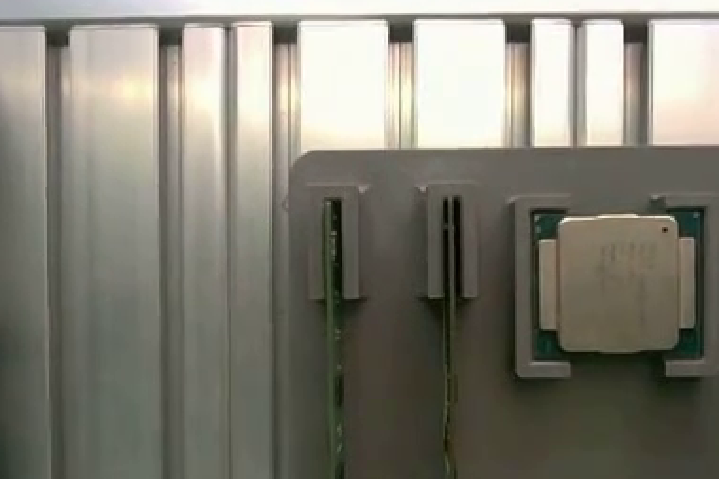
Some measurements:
<question>Can you estimate how wide the square silver processor chip actually is in meters?</question>
<answer>0.038 meters</answer>
